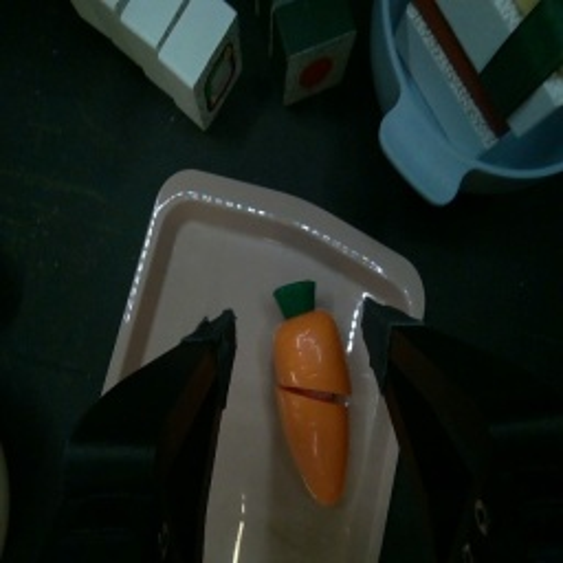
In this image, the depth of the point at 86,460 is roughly 71 millimeters.
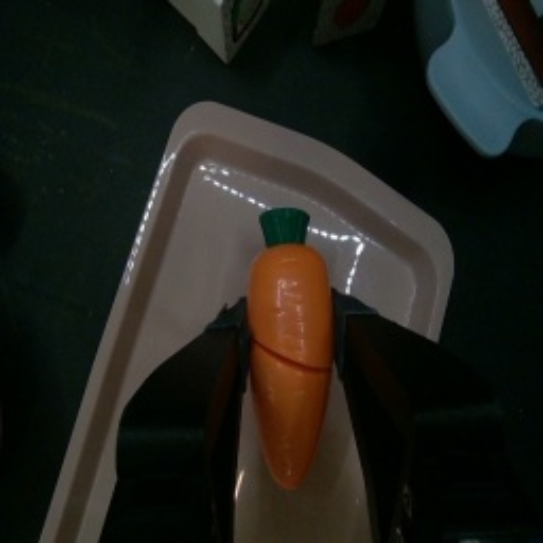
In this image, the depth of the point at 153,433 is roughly 71 millimeters.
